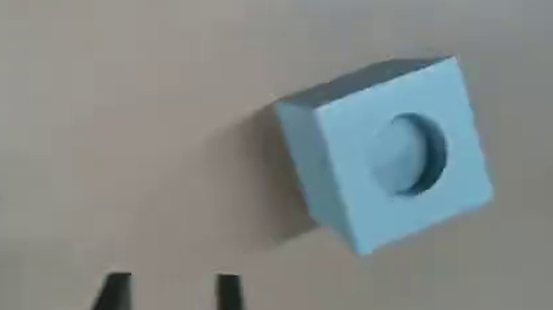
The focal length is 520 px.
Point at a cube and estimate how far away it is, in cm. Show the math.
Pixel: (383, 142)
Opposite edges: (300, 182), (475, 125)
Size in pixels = sqrt((475 - 300)^2 + (182 - 125)^2) = 184 px
True size: about 11.2 cm
Depth = focal length * true size / size in pixels = 520 * 11.2 / 184 = 31.7 cm
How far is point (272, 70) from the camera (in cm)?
36.0
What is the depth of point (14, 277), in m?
0.359
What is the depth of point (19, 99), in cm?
34.3
